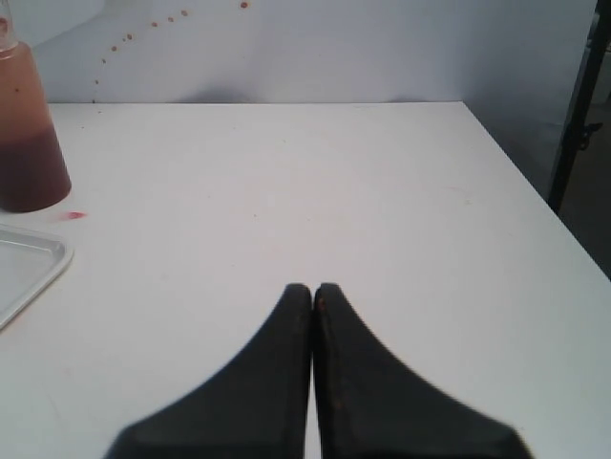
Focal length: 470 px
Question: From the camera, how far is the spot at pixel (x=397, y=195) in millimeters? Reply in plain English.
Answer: Maybe 504 millimeters.

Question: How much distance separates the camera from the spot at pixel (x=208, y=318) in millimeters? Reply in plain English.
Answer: That's 353 millimeters.

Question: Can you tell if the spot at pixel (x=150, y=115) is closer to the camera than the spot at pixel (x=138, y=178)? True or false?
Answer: False

